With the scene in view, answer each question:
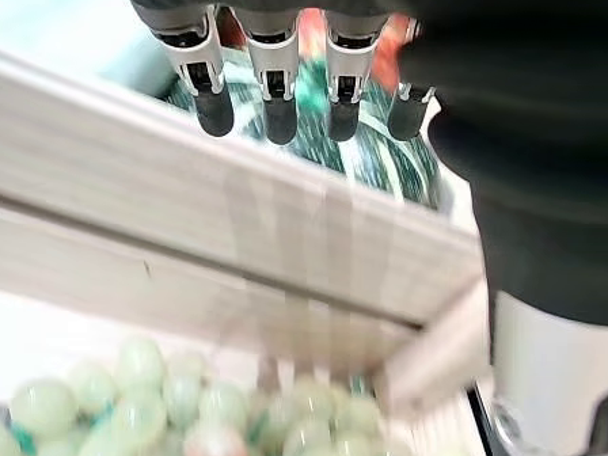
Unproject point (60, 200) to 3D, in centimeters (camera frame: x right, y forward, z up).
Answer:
(-12.2, 21.8, 1.4)

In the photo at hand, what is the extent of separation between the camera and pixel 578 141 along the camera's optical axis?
50mm

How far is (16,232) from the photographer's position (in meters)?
0.231

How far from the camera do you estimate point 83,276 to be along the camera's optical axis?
243 mm

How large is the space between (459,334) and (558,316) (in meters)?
0.194

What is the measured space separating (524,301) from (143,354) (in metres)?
0.195

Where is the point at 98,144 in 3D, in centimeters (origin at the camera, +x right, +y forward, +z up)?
(-9.3, 19.7, 3.8)

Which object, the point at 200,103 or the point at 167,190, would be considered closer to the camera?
the point at 200,103

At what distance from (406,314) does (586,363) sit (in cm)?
19.9

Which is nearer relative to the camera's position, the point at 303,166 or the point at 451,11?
the point at 451,11

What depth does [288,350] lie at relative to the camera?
28.4 centimetres

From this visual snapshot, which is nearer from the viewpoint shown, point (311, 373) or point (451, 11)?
point (451, 11)

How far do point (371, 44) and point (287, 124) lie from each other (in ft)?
0.136

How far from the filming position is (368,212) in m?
0.216

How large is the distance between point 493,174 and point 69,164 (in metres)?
0.202

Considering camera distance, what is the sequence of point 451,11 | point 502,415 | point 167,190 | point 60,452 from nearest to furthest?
1. point 451,11
2. point 502,415
3. point 60,452
4. point 167,190

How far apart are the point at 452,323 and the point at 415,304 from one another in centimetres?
2.3

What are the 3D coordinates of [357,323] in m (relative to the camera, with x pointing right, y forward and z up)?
(0.034, 0.267, -0.060)

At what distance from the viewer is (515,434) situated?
78 millimetres

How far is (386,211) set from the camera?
0.706 feet

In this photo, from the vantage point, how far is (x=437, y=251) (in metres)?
0.231

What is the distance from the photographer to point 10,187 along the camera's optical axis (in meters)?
0.215

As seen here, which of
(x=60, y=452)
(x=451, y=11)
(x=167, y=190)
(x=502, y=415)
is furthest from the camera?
(x=167, y=190)
